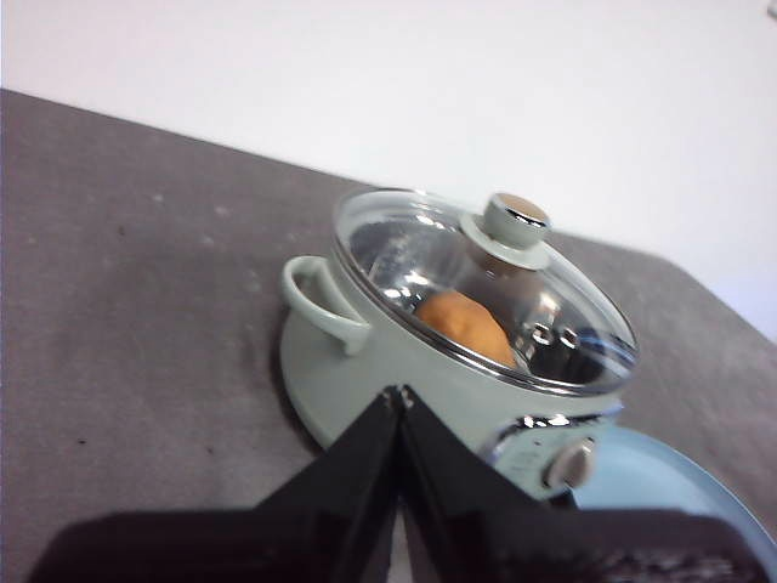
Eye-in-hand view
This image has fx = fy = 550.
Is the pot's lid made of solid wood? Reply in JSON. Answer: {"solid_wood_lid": false, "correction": "The lid is clear and see-through, with a knob on top."}
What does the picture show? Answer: A pale green electric pot with a clear lid and an orange item inside sits on a dark surface, next to a blue plate-like object, with a dark gripper in the foreground.
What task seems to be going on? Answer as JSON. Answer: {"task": "The gripper seems to be handling or approaching the covered pot, perhaps to work its lid, its knob or what's inside", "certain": false}
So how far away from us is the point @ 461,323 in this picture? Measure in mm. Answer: approximately 400mm
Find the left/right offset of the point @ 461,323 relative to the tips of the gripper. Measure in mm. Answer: right: 47mm
